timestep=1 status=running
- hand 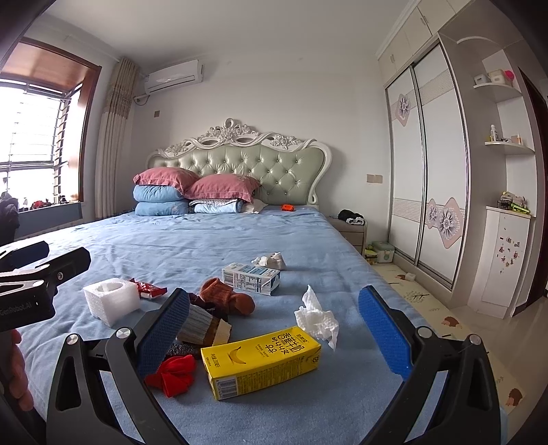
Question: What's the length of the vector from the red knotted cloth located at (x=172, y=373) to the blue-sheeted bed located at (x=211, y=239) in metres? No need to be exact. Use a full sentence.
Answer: The 3D distance between the red knotted cloth located at (x=172, y=373) and the blue-sheeted bed located at (x=211, y=239) comes to 0.7 meters.

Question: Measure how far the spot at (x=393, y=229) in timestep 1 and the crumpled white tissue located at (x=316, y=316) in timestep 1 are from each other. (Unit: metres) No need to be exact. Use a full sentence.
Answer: The segment joining the spot at (x=393, y=229) in timestep 1 and the crumpled white tissue located at (x=316, y=316) in timestep 1 has a length of 2.2 meters.

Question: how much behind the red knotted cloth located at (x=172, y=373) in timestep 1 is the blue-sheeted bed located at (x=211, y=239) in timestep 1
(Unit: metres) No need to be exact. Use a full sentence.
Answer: With the red knotted cloth located at (x=172, y=373) in timestep 1 set to zero depth, the blue-sheeted bed located at (x=211, y=239) in timestep 1 sits at 0.7 meters.

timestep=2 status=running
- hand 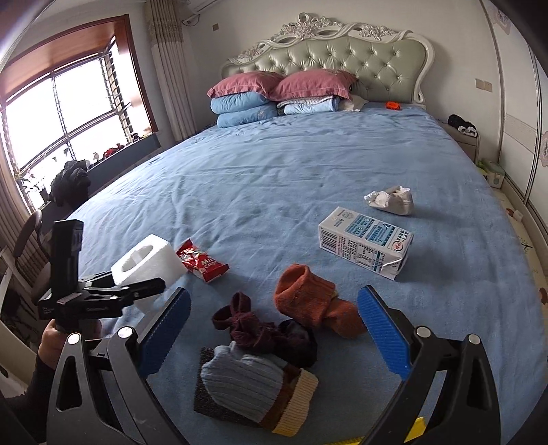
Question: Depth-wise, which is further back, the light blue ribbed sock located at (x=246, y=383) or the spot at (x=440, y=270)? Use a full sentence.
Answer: When the light blue ribbed sock located at (x=246, y=383) and the spot at (x=440, y=270) are compared by camera distance, the farther is the spot at (x=440, y=270).

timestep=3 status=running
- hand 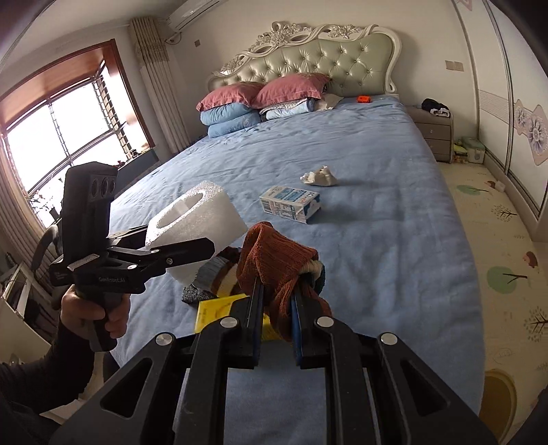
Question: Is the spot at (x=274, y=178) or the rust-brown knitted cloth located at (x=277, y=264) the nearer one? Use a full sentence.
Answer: In this photo, of the spot at (x=274, y=178) and the rust-brown knitted cloth located at (x=277, y=264), the one closer to the camera is the rust-brown knitted cloth located at (x=277, y=264).

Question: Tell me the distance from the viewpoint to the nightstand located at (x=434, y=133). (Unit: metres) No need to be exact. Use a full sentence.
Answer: The z-distance from the camera to the nightstand located at (x=434, y=133) is 1.2 meters.

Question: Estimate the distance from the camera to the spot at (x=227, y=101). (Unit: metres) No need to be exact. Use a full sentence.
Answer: The depth of the spot at (x=227, y=101) is 1.6 meters.

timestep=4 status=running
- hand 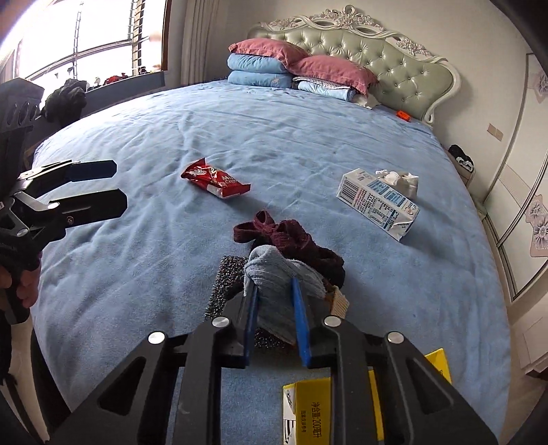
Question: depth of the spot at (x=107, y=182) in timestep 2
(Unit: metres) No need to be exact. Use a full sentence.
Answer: The spot at (x=107, y=182) in timestep 2 appears at a camera distance of 1.5 meters.

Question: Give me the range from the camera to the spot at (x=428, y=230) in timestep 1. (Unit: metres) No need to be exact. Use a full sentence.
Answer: The camera sees the spot at (x=428, y=230) in timestep 1 at a depth of 1.4 meters.

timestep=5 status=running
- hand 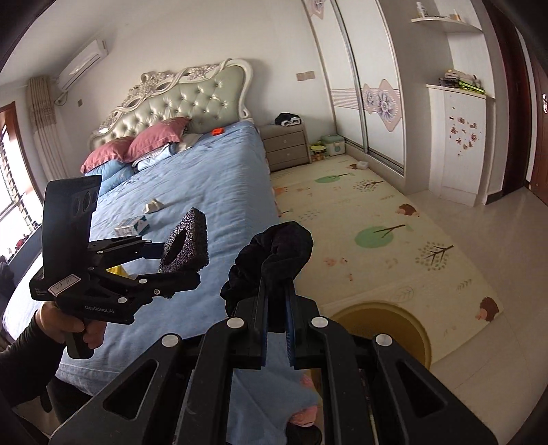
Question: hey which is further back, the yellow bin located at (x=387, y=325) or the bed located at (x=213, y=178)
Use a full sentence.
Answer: Of the yellow bin located at (x=387, y=325) and the bed located at (x=213, y=178), the one farther from the camera is the bed.

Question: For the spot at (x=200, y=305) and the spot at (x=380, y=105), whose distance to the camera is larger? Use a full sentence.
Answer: Comparing how far the spot at (x=200, y=305) and the spot at (x=380, y=105) are from the camera, the farther is the spot at (x=380, y=105).

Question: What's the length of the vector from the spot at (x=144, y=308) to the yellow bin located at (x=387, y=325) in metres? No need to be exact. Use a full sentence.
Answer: The real-world distance between the spot at (x=144, y=308) and the yellow bin located at (x=387, y=325) is approximately 0.5 meters.

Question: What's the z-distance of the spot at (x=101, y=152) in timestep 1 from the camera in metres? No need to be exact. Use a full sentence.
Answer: The spot at (x=101, y=152) in timestep 1 lies at roughly 1.6 meters from the camera.

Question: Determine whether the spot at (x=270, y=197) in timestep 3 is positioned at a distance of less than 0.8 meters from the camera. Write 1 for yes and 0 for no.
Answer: 1

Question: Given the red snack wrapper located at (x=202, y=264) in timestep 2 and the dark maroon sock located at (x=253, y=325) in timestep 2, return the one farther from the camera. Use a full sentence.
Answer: Between the dark maroon sock located at (x=253, y=325) in timestep 2 and the red snack wrapper located at (x=202, y=264) in timestep 2, the one that lies farther from the camera is the red snack wrapper.

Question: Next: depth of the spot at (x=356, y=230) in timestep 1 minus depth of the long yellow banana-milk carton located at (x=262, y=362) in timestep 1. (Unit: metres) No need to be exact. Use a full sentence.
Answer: Along the optical axis, the spot at (x=356, y=230) in timestep 1 is offset behind the long yellow banana-milk carton located at (x=262, y=362) in timestep 1 by 1.7 meters.

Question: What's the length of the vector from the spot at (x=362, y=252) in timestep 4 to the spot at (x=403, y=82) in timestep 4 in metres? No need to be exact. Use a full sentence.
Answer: Measured point to point, the spot at (x=362, y=252) in timestep 4 and the spot at (x=403, y=82) in timestep 4 are 1.8 meters apart.

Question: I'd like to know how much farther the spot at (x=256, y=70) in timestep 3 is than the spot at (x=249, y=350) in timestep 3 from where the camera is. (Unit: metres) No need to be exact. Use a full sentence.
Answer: The depth gap between the spot at (x=249, y=350) in timestep 3 and the farther spot at (x=256, y=70) in timestep 3 is 1.6 meters.

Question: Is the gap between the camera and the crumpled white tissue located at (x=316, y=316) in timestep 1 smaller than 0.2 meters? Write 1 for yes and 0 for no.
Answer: 0

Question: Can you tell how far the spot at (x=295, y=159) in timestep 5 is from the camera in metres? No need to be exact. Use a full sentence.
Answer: The spot at (x=295, y=159) in timestep 5 is at a depth of 1.9 meters.

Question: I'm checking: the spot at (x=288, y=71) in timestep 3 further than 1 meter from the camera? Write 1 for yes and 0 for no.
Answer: 1

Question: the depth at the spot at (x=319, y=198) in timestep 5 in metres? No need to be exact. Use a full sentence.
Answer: The distance from the camera to the spot at (x=319, y=198) in timestep 5 is 1.4 meters.

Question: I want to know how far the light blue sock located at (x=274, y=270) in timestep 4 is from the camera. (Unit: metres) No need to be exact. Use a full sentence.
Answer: The light blue sock located at (x=274, y=270) in timestep 4 sits 0.1 meters from the camera.

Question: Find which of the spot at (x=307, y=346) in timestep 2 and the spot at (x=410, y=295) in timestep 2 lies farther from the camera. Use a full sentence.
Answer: Looking at the spot at (x=307, y=346) in timestep 2 and the spot at (x=410, y=295) in timestep 2, the one further back is the spot at (x=410, y=295) in timestep 2.

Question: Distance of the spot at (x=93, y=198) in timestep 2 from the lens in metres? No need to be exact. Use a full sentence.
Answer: Measured from the camera, the spot at (x=93, y=198) in timestep 2 is 1.0 meters away.

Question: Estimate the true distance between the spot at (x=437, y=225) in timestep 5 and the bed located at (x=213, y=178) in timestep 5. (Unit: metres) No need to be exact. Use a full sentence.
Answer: The segment joining the spot at (x=437, y=225) in timestep 5 and the bed located at (x=213, y=178) in timestep 5 has a length of 1.1 meters.

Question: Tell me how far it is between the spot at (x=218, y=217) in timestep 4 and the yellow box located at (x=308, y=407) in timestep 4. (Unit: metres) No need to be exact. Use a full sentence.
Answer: The vector from the spot at (x=218, y=217) in timestep 4 to the yellow box located at (x=308, y=407) in timestep 4 has a length of 0.2 meters.

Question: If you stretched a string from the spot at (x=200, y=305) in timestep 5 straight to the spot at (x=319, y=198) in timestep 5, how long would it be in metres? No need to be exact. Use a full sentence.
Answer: From the spot at (x=200, y=305) in timestep 5 to the spot at (x=319, y=198) in timestep 5 it is 1.2 meters.

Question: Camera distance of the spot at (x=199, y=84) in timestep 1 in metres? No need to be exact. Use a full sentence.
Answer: Measured from the camera, the spot at (x=199, y=84) in timestep 1 is 2.0 meters away.

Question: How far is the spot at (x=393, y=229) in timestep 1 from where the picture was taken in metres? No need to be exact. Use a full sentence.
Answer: The spot at (x=393, y=229) in timestep 1 is at a depth of 2.1 meters.

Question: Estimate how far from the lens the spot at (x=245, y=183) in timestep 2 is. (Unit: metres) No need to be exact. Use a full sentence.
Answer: The picture puts the spot at (x=245, y=183) in timestep 2 at a depth of 0.5 meters.

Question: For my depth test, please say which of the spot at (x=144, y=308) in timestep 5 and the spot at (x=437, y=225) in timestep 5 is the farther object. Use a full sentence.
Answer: From the camera's viewpoint, the farther of the spot at (x=144, y=308) in timestep 5 and the spot at (x=437, y=225) in timestep 5 is the spot at (x=437, y=225) in timestep 5.

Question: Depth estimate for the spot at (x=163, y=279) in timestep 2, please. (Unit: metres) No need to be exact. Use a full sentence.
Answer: The camera's distance to the spot at (x=163, y=279) in timestep 2 comes out to 0.2 meters.

